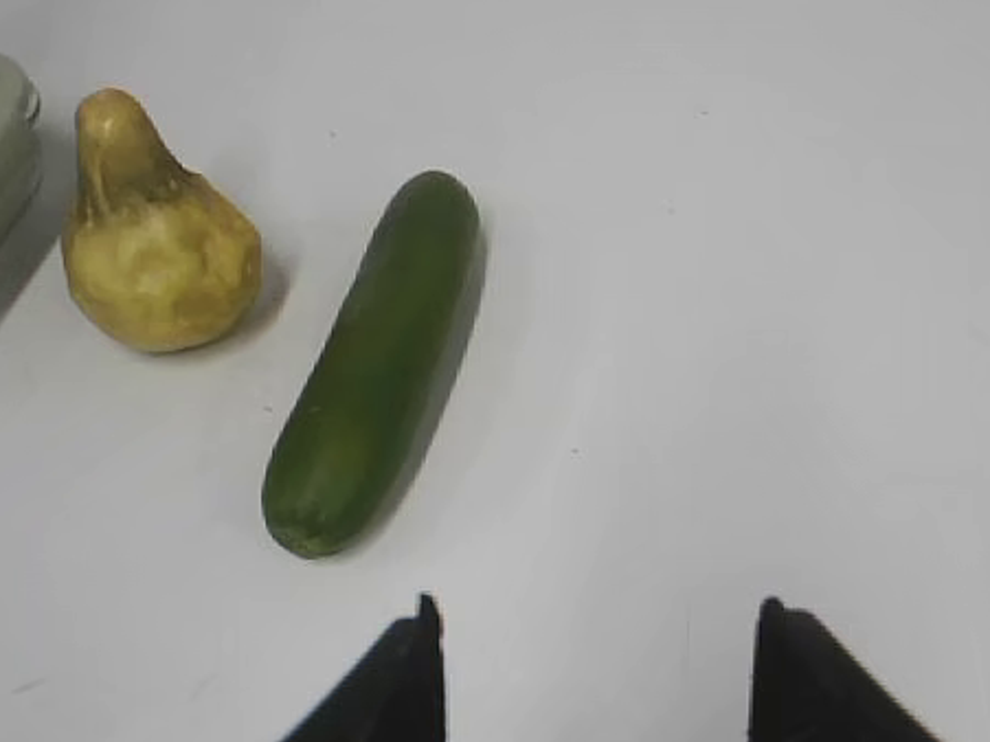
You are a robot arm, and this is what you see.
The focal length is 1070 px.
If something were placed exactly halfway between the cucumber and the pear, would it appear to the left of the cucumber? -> Yes
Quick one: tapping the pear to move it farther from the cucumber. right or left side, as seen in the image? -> Right
